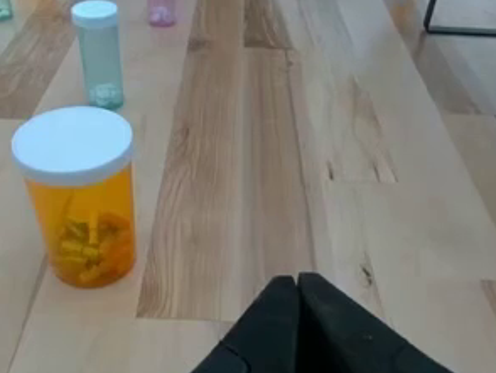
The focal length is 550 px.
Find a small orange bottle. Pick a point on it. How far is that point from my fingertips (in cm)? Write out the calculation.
Where the fingertips would meet: at (298, 296), depth ≈ 10.9 cm
Small orange bottle: at (75, 142), depth ≈ 20.6 cm
Forward = object depth - fingertip depth = 20.6 - 10.9 = 9.7 cm
Right of the fingertips ≈ -7.5 cm
Down from the fingertips ≈ -4.2 cm
Total distance = sqrt(forward^2 + right^2 + down^2) = sqrt(9.7^2 + (-7.5)^2 + (-4.2)^2) = 13.0 cm
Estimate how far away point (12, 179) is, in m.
0.291
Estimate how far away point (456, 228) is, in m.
0.281
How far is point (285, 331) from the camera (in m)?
0.079
